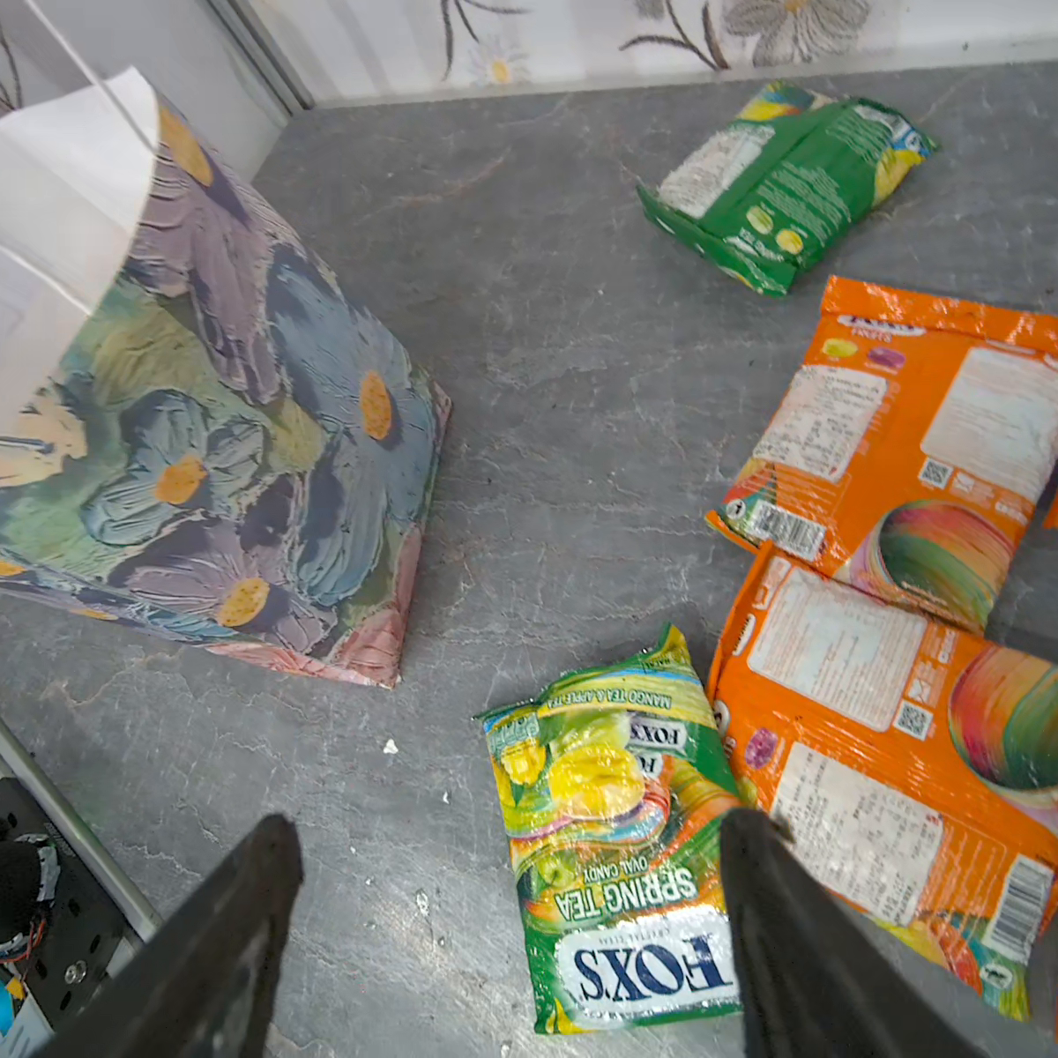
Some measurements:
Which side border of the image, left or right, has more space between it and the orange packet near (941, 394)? left
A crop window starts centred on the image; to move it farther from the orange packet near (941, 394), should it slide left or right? left
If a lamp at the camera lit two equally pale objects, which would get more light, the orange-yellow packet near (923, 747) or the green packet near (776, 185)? the orange-yellow packet
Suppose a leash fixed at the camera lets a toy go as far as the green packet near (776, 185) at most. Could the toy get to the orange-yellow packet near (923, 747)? yes
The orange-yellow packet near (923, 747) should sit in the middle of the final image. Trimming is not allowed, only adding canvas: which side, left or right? right
